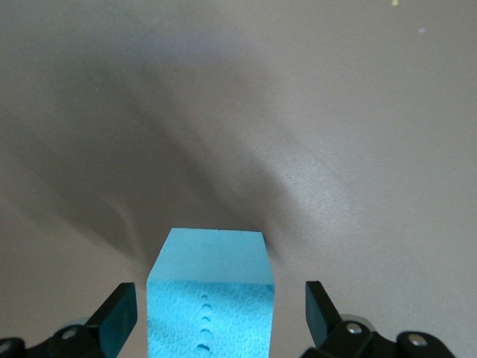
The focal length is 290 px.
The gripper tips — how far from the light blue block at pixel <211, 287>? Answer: 1.6 in
